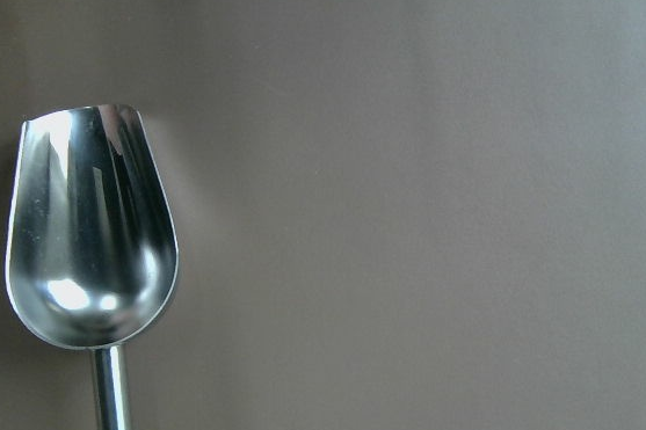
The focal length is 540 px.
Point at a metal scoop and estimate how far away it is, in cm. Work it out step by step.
Location: (88, 252)
Edge pixels: (10, 301), (158, 315)
Size in pixels = √((158 - 10)² + (315 - 301)²) = 149 px
True size ≈ 8.1 cm
Depth = focal length · true size / size in pixels = 540 · 8.1 / 149 = 29.4 cm
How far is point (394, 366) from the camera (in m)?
0.352
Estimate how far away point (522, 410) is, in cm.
35.8
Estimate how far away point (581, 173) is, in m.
0.347
